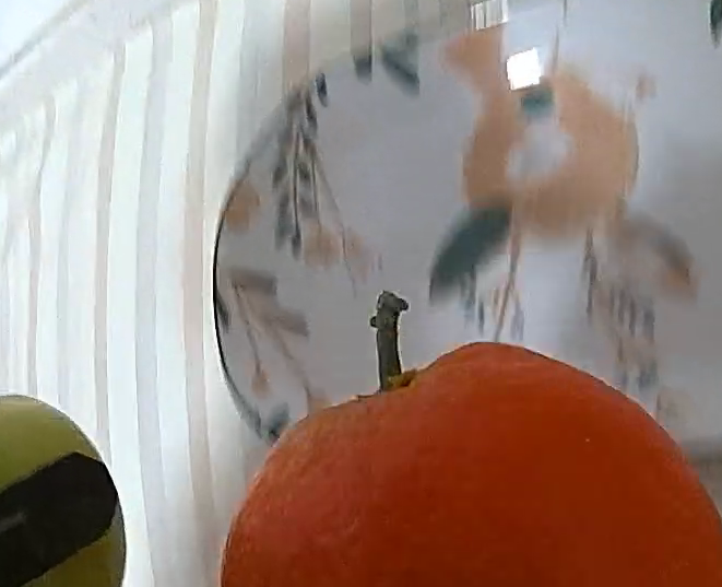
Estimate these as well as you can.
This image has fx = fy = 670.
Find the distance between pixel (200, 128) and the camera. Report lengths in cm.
~33.0 cm.
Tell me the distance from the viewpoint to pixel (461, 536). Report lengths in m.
~0.064 m.
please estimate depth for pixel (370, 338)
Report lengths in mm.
~241 mm.
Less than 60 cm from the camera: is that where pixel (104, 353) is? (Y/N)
Y.
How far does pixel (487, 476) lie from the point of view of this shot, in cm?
~6.8 cm.
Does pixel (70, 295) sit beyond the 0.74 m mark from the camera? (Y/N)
N.
